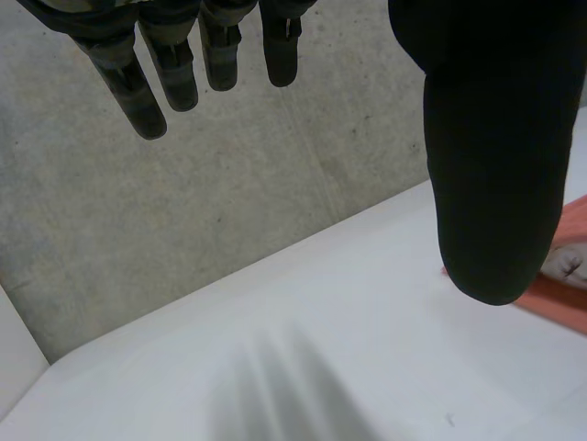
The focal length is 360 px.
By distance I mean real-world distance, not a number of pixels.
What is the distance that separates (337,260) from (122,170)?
39.3 centimetres

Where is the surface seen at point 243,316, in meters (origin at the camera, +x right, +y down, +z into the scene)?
(-0.062, 0.113, 0.437)

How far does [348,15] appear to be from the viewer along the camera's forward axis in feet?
2.230

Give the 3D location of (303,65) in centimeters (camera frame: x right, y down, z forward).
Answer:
(1.6, -29.4, 66.8)

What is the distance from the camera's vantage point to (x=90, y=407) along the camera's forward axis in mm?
361

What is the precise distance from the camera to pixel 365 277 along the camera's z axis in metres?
0.401

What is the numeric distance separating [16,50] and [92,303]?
16.48 inches

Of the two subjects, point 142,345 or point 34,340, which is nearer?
point 142,345

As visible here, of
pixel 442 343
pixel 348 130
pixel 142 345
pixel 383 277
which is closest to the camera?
pixel 442 343

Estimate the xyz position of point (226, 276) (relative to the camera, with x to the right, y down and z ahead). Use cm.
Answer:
(-12.7, 9.7, 66.8)

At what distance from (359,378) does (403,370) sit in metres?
0.030

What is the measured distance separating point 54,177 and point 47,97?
127mm

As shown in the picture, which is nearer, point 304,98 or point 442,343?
point 442,343

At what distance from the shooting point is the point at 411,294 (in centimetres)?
32.1

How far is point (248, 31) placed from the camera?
63.8 centimetres

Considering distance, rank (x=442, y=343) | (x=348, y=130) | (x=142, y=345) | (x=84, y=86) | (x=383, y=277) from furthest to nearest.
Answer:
(x=348, y=130), (x=84, y=86), (x=142, y=345), (x=383, y=277), (x=442, y=343)

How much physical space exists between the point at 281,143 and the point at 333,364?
0.481m

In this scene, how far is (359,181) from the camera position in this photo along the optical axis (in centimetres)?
71.7

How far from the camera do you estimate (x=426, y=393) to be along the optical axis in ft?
0.668

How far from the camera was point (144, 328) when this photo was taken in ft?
1.827

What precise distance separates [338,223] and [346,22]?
0.383 metres

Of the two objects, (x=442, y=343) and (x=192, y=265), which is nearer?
(x=442, y=343)

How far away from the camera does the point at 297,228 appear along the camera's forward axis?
0.695m
